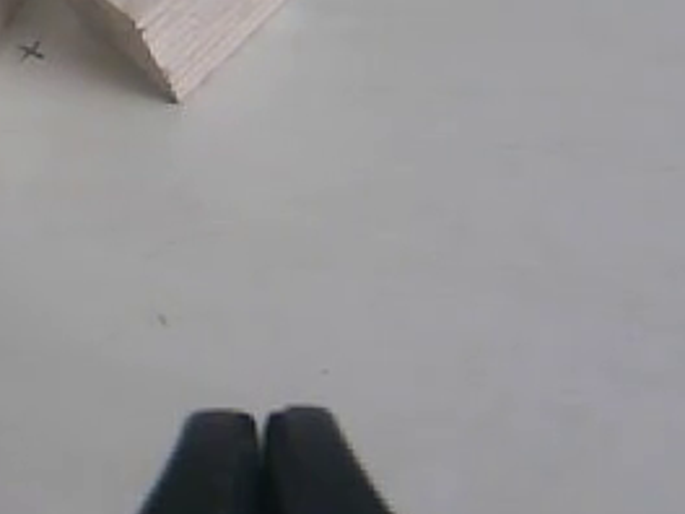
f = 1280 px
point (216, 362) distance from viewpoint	0.353 m.
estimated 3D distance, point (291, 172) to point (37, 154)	0.081 m.
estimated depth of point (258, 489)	0.101 m.
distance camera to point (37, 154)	0.387 m.
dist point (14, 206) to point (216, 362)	0.083 m.
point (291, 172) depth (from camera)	0.370 m.
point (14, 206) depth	0.382 m.
